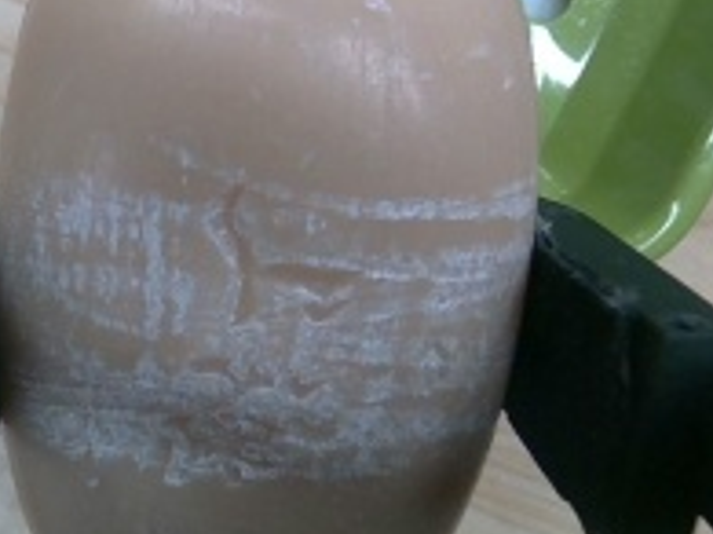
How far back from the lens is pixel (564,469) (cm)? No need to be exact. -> Pixel (564,469) sits about 9 centimetres away.
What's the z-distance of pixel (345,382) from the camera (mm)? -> 73 millimetres from the camera.
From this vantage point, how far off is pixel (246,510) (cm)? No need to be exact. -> I'd say 8 centimetres.
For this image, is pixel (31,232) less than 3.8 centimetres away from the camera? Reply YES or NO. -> NO
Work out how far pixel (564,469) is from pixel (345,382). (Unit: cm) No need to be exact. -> Roughly 3 centimetres.
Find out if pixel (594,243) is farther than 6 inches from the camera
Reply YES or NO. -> NO
